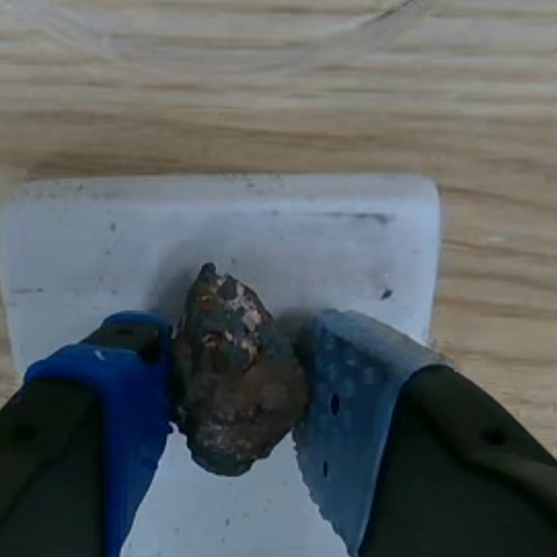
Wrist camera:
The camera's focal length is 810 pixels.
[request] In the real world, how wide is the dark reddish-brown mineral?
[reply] Approximately 2.0 cm.
